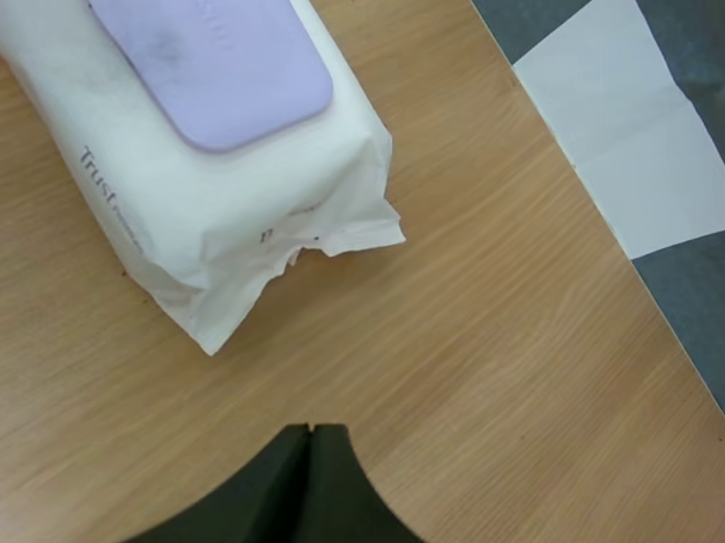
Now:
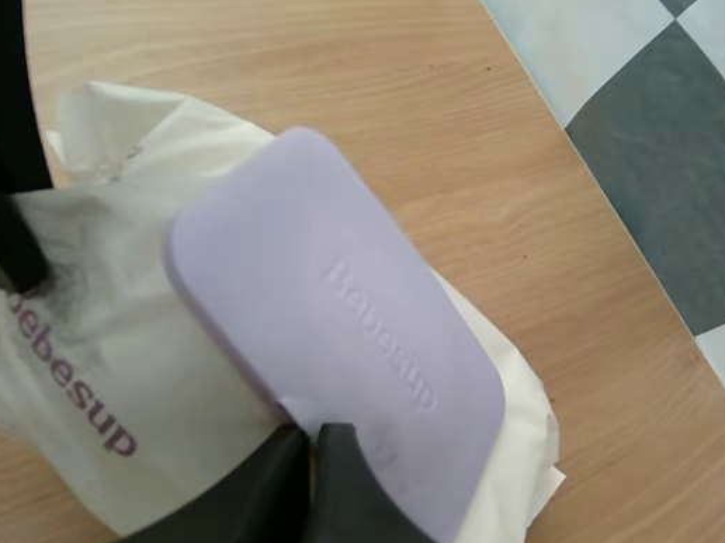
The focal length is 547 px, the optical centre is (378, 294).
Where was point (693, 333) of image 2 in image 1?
[510, 61]
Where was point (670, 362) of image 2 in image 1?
[490, 88]
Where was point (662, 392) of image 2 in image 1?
[482, 113]
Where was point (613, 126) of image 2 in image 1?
out of view
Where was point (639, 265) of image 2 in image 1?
[463, 2]
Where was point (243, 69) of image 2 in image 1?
out of view
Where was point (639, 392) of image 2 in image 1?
[462, 114]
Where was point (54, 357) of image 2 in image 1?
out of view
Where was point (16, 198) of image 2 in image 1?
out of view
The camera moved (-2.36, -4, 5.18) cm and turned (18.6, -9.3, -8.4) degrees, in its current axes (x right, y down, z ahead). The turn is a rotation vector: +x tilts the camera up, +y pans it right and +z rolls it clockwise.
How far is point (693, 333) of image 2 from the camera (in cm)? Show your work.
Same point in image 1: (510, 61)
Lens distortion: small
With the camera's turn undone = (510, 61) rotated by (-18.6, 9.3, 8.4) degrees = (615, 271)
Disparity in x = 615 − 693 = -78 px
Pixels from centre = 615 − 378 = 237 px
Depth = (focal length × move right − pixels from centre × move ahead) / disparity = (547 × (-2.36) − 237 × 5.18) / (-78) = (-1290.92 − 1227.66) / (-78) = -2518.58 / (-78) = 32.3 cm
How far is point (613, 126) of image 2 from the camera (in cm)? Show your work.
Same point in image 1: out of view, so can't triangulate
Estimated depth ≈ 32.8 cm
